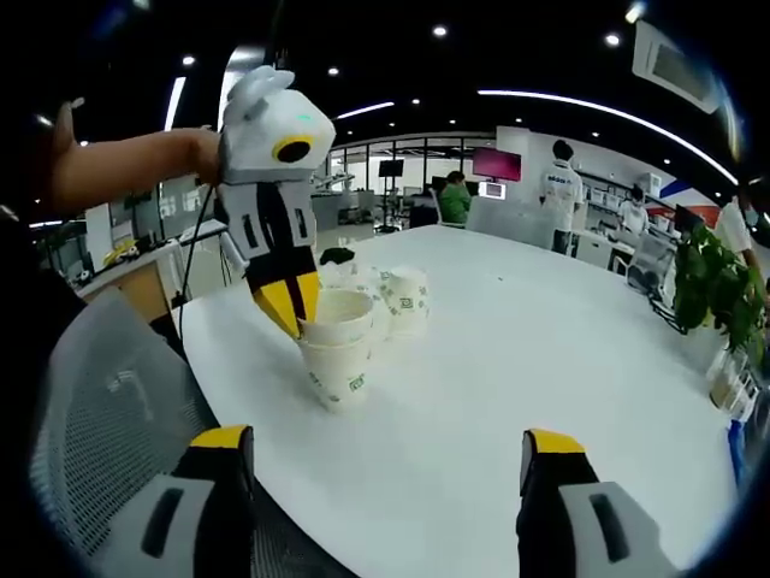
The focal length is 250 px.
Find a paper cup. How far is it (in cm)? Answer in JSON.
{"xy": [335, 367], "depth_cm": 20.1}
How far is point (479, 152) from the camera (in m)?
2.403
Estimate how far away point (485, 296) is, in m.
0.481
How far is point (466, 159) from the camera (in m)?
4.520
